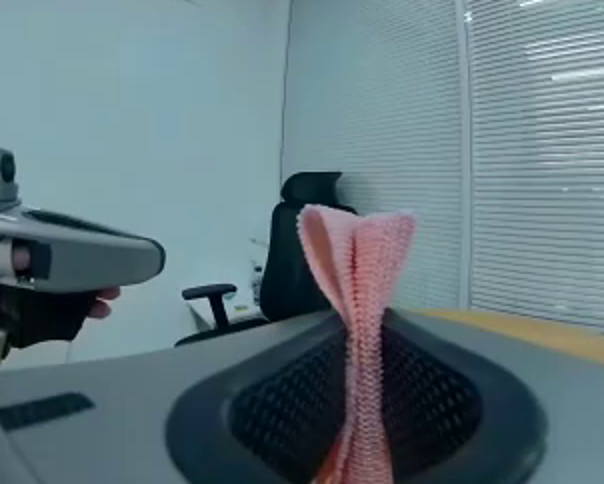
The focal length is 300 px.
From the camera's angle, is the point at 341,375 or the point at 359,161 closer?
the point at 341,375

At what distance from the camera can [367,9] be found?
3.747 ft

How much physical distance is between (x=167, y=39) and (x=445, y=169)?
165.5cm

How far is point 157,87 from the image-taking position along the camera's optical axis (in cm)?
150.8

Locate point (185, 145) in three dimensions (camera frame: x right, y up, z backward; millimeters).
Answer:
(-682, 521, -1666)

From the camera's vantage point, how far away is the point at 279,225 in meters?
1.55

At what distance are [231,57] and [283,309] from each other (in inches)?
58.76

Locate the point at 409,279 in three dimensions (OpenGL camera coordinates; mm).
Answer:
(425, -162, -1198)

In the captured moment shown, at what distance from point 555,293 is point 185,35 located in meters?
2.15

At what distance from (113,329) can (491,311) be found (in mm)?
1836

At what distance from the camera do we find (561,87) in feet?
1.97

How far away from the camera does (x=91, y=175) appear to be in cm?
144.4

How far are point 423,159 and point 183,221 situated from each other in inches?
53.22

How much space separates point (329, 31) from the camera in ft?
4.45

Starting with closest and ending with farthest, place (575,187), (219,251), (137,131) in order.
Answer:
(575,187)
(137,131)
(219,251)

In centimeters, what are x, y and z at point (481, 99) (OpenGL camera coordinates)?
(59.3, 46.5, -81.4)

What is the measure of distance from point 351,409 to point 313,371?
3.0cm

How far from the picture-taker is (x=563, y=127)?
626 millimetres

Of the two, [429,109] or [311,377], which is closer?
[311,377]

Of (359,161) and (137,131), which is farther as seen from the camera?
(137,131)

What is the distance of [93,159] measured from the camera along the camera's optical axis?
56.32 inches

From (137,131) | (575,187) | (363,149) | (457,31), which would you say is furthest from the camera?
(137,131)

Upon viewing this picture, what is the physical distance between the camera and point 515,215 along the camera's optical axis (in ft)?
2.62
